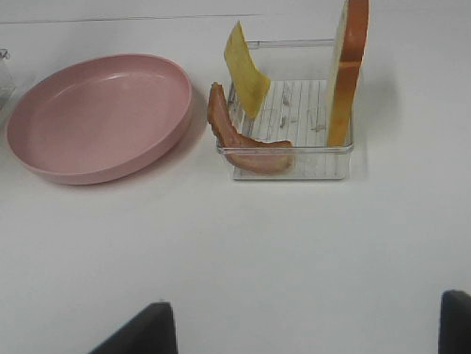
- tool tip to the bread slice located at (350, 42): 13.7 in.
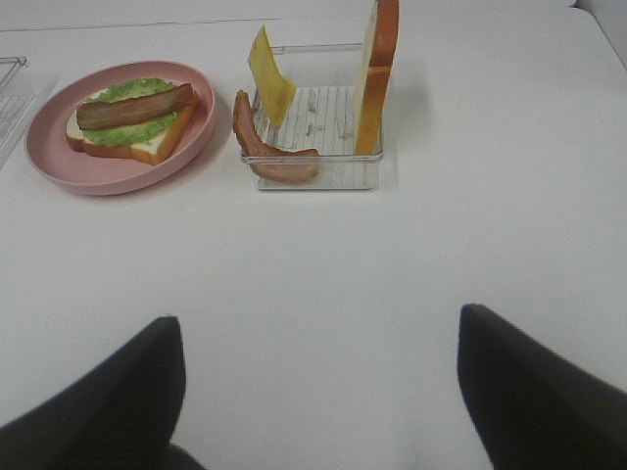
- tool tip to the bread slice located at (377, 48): 13.7 in.
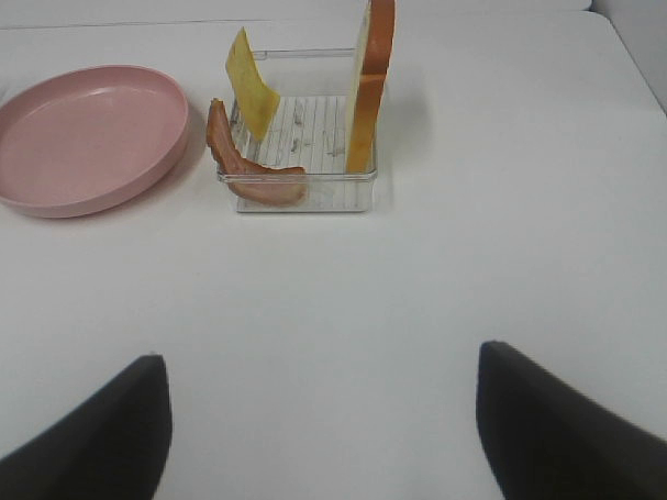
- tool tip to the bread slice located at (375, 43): 13.7 in.
